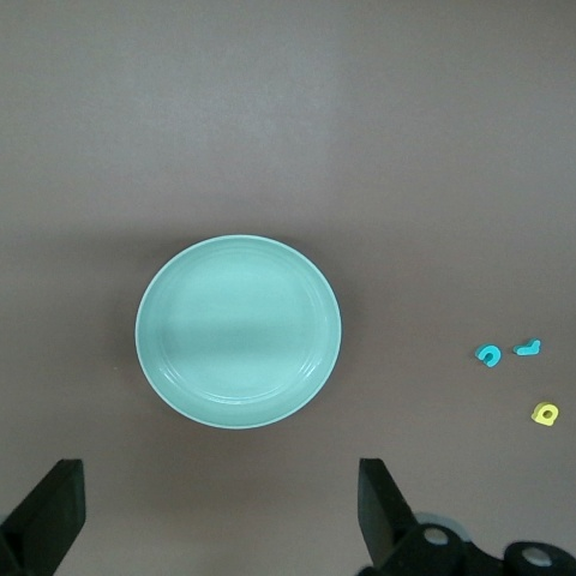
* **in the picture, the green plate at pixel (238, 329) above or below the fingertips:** above
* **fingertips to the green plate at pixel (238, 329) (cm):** 30.7
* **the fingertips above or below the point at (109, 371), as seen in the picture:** below
